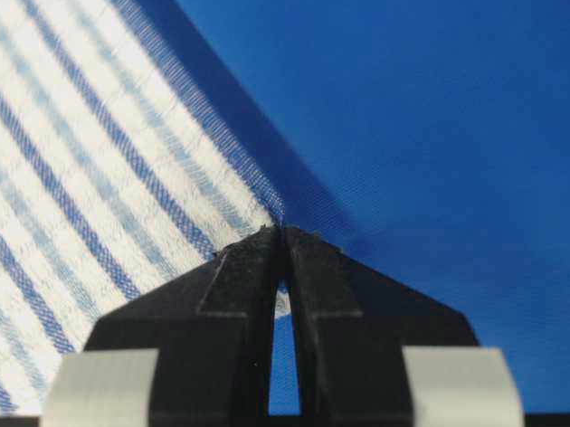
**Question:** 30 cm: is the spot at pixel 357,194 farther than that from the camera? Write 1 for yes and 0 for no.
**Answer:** 0

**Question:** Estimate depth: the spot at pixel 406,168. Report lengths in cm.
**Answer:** 17.1 cm.

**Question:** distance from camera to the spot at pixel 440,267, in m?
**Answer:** 0.168 m.

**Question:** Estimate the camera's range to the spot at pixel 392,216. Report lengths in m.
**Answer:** 0.170 m.

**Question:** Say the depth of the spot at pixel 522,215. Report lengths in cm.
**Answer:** 16.9 cm.

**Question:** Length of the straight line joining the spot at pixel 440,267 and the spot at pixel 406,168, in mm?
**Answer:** 30 mm.

